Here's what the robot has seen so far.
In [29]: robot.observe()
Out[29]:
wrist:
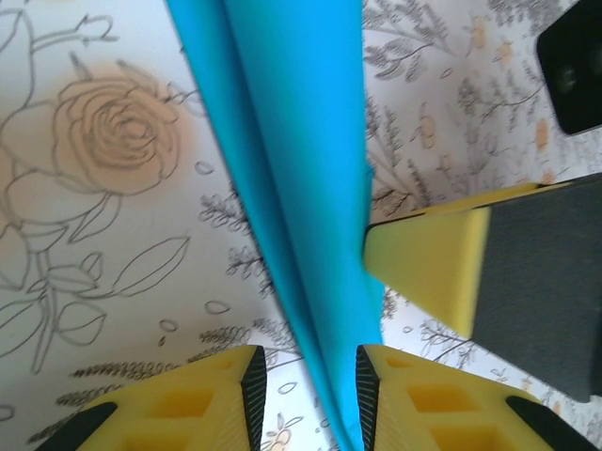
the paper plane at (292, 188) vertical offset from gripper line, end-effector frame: up 0.036 m
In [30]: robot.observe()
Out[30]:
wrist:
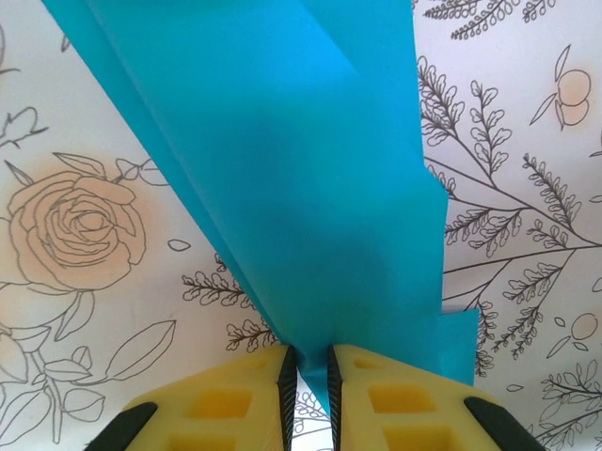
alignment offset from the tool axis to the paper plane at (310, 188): left 0.000 m and up 0.046 m
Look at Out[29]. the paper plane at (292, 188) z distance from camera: 0.103 m
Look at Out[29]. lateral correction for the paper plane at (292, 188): left 0.005 m
